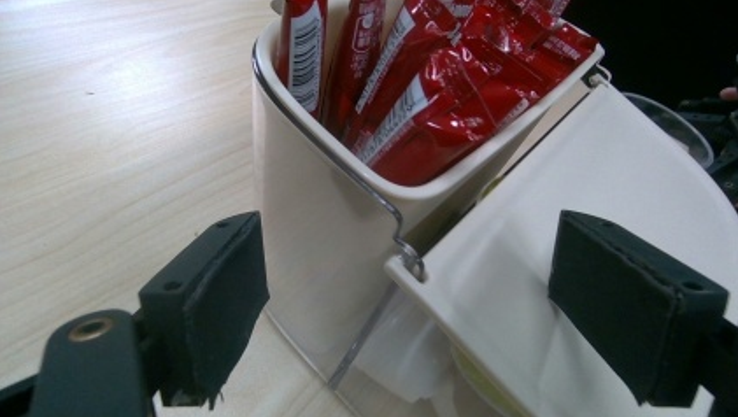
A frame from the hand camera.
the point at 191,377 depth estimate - 65 millimetres
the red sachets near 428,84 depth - 93 millimetres
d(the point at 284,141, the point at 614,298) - 82 millimetres
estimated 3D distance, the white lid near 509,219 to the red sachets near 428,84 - 47 millimetres
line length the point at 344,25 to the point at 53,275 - 181 millimetres
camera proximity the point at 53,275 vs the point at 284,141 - The point at 284,141
